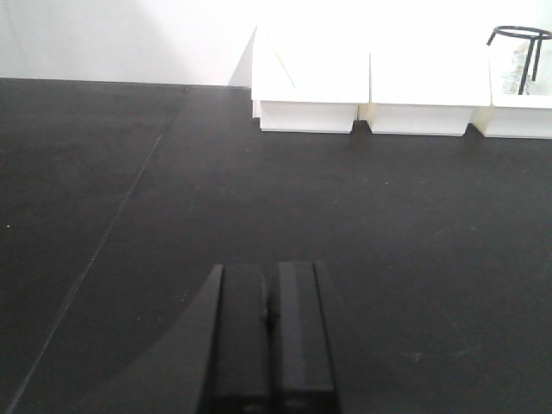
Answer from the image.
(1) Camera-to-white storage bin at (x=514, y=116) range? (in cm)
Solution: 57.0 centimetres
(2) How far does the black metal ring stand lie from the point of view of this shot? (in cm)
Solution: 68.4 centimetres
